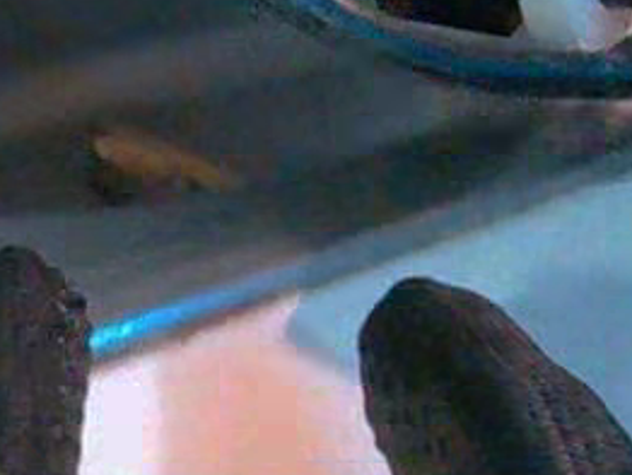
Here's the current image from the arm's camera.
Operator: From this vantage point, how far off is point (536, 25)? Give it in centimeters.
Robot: 18.4 cm
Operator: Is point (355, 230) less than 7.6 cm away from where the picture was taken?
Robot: no
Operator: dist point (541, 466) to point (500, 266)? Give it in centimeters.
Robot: 10.8 cm
